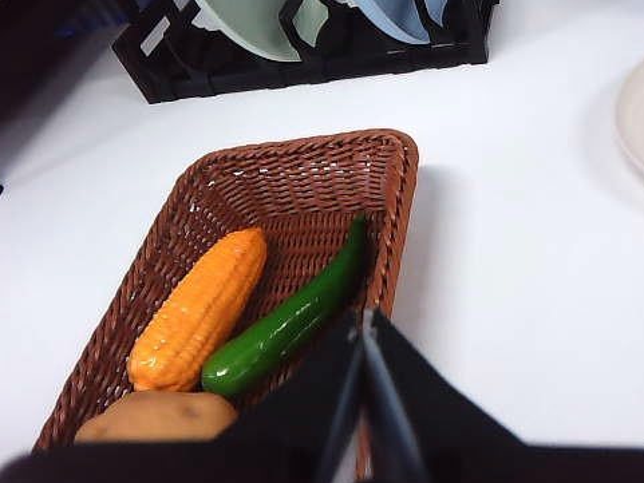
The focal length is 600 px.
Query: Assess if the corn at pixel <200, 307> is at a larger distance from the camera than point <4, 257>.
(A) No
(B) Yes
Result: A
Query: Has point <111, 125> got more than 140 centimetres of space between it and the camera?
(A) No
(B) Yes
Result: A
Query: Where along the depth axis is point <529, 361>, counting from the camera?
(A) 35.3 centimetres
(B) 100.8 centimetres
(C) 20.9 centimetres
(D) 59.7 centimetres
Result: A
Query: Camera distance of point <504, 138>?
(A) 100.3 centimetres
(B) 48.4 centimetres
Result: B
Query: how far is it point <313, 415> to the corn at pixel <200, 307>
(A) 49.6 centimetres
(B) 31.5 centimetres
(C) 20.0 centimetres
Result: B
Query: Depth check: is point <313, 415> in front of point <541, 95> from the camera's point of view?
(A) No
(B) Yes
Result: B
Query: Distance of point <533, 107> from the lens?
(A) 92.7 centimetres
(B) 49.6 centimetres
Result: B
